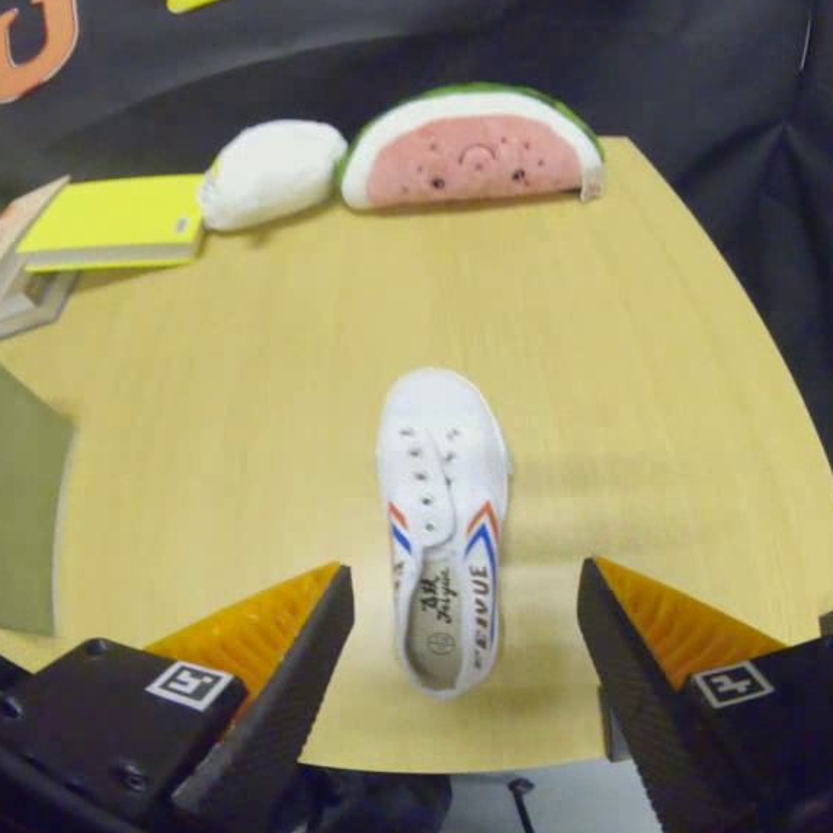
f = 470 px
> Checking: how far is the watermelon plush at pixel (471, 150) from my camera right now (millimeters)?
Close to 417 millimeters.
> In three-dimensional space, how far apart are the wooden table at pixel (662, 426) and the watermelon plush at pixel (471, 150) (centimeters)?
Approximately 35 centimeters.
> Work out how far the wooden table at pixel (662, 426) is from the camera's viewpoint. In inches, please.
Looks like 12 inches.
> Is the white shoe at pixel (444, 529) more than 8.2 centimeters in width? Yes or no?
No.
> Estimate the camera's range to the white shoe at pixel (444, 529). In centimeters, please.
Looks like 23 centimeters.
